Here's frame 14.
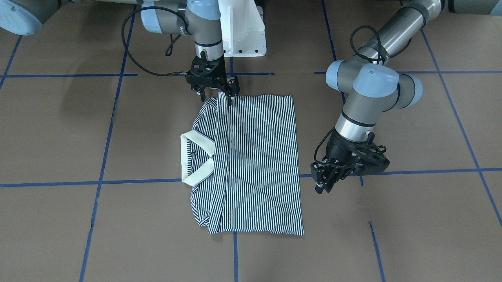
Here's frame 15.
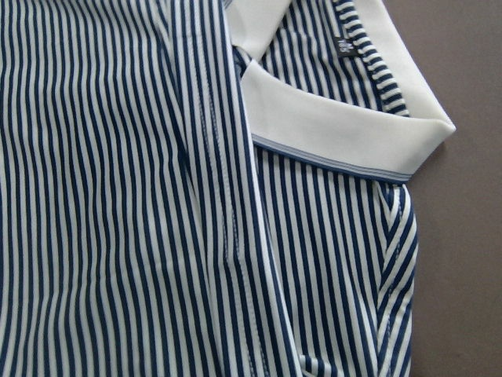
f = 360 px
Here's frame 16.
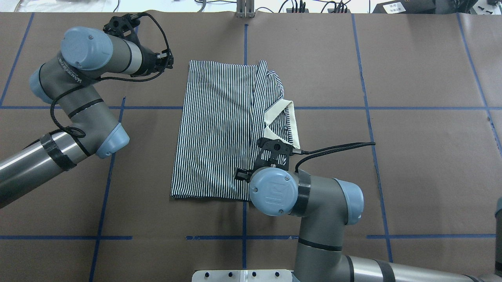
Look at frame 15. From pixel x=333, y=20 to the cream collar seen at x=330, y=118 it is 7 cm.
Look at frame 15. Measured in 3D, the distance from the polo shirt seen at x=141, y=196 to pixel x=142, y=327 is 7 cm.
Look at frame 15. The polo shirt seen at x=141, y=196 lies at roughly 21 cm from the camera.
